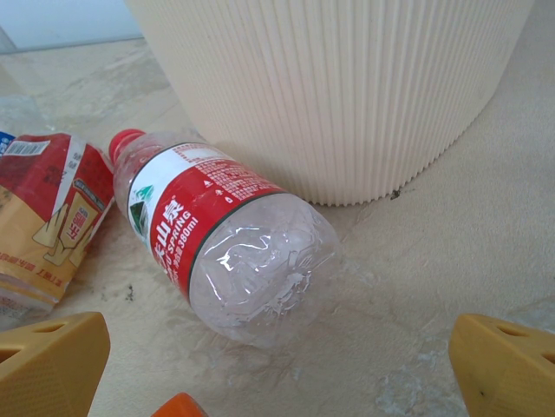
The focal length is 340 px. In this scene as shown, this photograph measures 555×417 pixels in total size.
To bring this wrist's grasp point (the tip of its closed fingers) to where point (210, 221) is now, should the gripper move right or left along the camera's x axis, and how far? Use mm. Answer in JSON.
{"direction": "left", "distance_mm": 24}

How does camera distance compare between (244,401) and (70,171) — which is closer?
(244,401)

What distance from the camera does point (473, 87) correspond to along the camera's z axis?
18.2 cm

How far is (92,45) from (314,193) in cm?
41.6

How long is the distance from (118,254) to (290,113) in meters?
0.140

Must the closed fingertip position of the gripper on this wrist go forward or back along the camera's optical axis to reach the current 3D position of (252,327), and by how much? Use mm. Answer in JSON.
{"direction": "forward", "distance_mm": 29}

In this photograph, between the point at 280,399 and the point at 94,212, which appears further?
the point at 94,212

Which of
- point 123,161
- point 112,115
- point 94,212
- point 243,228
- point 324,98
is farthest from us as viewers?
point 112,115

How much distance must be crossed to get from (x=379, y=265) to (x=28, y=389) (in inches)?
5.82

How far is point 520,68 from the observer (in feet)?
0.823

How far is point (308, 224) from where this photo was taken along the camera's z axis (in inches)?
5.02

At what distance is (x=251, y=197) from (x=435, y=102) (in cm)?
10.2

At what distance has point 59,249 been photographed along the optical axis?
17.9 cm

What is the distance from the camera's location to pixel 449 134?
0.198m

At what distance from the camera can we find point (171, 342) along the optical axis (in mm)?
169

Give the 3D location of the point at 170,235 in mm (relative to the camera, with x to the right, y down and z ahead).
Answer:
(-41, 11, 132)

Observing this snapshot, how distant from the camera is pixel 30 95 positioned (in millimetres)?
385

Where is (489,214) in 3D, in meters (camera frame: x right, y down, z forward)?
(0.114, 0.004, 0.180)

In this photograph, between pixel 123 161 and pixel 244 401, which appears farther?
pixel 123 161

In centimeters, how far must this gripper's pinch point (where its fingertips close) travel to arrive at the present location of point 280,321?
3.8

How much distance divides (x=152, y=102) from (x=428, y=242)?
0.272m

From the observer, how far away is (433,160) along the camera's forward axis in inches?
8.12

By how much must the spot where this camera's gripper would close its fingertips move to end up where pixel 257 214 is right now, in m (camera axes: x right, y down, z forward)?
(-0.007, -0.031, 0.028)

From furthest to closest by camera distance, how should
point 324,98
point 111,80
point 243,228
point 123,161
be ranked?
point 111,80 > point 123,161 > point 324,98 > point 243,228

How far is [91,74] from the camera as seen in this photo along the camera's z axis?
39.0 cm

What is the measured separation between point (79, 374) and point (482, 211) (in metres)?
0.191

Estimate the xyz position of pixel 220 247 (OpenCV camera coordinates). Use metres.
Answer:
(-0.019, 0.014, 0.117)
